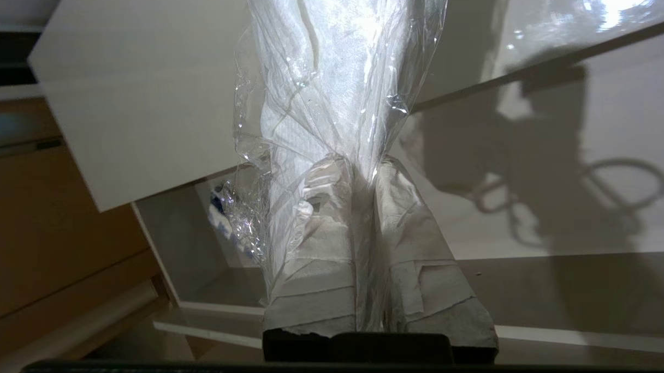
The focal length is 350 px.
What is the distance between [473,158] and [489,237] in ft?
0.39

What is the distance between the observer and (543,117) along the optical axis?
0.42m

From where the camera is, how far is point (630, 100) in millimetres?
369

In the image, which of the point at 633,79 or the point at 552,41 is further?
the point at 633,79

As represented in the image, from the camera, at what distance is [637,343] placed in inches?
12.51

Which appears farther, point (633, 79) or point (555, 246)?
point (555, 246)

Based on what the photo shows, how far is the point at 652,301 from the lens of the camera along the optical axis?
0.35 meters

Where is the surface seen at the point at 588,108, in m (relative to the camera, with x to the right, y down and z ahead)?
(0.289, -0.088, 0.391)

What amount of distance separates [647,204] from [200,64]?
533 mm

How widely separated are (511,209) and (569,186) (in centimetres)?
7.5

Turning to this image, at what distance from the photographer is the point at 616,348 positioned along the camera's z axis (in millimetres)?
319

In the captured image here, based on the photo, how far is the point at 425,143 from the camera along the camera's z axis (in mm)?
513

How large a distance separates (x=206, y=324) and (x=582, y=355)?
1.969 feet

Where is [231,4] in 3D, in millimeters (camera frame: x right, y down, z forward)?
(-101, -184, 349)

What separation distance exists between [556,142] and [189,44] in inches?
17.78

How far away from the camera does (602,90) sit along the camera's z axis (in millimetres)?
379

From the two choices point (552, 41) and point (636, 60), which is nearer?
point (552, 41)

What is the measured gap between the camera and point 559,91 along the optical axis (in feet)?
1.32

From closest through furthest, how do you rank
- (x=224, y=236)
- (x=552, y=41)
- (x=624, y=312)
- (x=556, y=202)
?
(x=552, y=41) < (x=624, y=312) < (x=556, y=202) < (x=224, y=236)

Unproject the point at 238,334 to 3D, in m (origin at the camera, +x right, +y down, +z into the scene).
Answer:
(-0.162, 0.254, 0.602)

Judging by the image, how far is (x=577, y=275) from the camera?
418 mm

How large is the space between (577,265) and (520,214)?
88 millimetres

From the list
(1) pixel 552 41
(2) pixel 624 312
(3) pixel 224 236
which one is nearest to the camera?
(1) pixel 552 41
